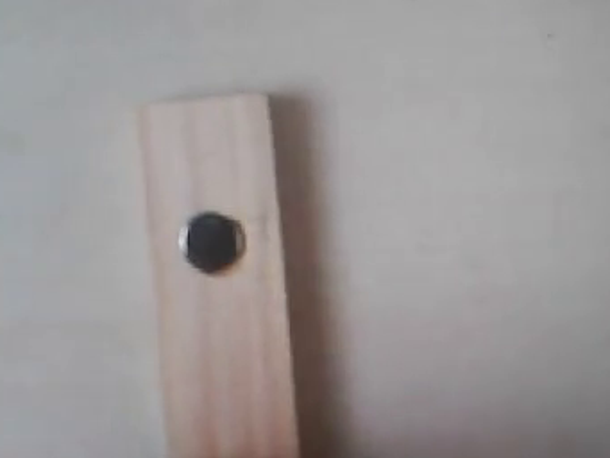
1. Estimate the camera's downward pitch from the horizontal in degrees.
84°
